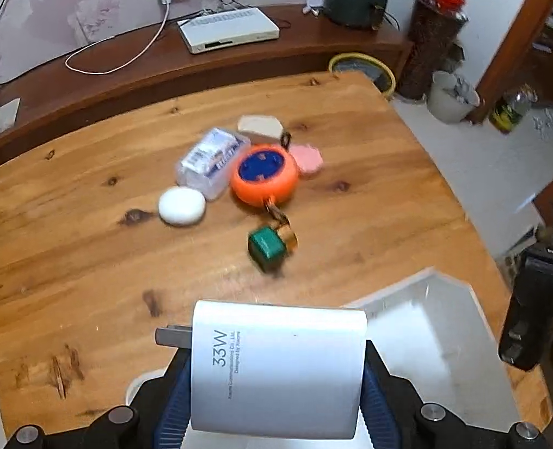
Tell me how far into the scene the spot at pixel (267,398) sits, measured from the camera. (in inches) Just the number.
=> 3.7
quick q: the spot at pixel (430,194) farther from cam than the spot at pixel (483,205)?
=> no
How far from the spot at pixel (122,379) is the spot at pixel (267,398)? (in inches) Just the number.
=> 10.3
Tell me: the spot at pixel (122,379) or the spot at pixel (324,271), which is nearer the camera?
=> spot at pixel (122,379)
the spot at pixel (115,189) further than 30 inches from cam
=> no
